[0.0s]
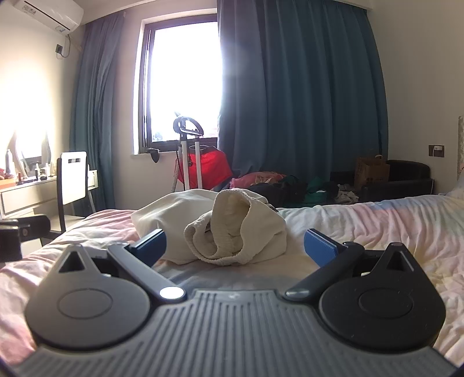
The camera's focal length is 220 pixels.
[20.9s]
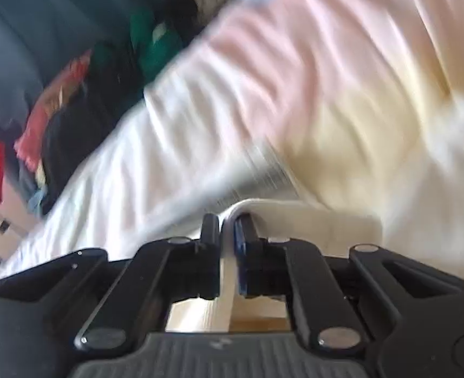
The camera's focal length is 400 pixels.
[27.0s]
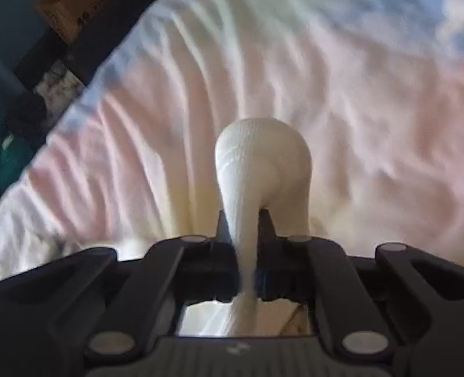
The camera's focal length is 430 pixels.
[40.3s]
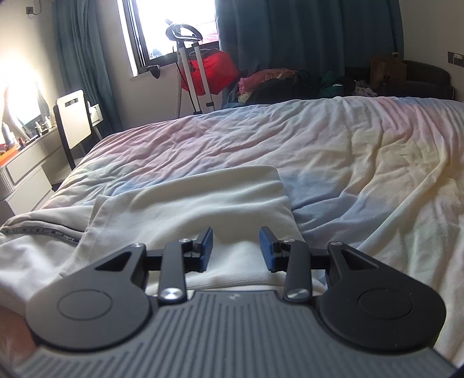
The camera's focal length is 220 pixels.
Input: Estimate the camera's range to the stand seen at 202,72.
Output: 1.192 m.
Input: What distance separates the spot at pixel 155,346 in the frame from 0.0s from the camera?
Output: 0.035 m.
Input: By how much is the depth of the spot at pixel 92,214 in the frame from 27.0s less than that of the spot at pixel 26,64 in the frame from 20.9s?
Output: 0.848 m.
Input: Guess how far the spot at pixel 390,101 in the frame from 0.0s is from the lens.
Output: 1.511 m.
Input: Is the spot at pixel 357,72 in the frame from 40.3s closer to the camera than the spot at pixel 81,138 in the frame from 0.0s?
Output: Yes.
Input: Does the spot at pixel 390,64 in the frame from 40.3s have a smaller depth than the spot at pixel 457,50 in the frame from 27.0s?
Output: No.
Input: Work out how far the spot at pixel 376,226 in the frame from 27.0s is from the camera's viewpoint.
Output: 0.251 m.
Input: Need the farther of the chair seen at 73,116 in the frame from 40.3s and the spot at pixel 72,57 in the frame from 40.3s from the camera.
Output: The spot at pixel 72,57 in the frame from 40.3s.
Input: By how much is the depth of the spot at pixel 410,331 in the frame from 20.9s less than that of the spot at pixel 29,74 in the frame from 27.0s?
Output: 1.376 m.
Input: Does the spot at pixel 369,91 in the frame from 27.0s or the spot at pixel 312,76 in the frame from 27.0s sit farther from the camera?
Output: The spot at pixel 312,76 in the frame from 27.0s.
